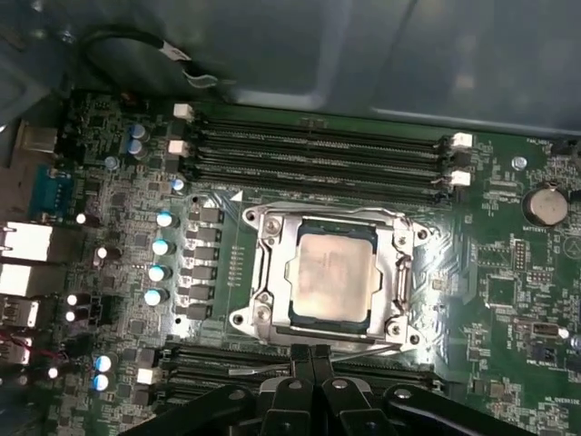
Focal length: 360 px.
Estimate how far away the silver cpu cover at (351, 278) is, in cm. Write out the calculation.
True size ≈ 8.3 cm
Endpoints: (253, 271), (411, 283)
Apparent size = √((411 - 253)² + (283 - 271)²) = 158 px
Depth = focal length · true size / apparent size = 360 · 8.3 / 158 = 18.9 cm
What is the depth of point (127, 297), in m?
0.192
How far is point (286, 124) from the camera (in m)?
0.201
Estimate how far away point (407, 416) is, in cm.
10.0
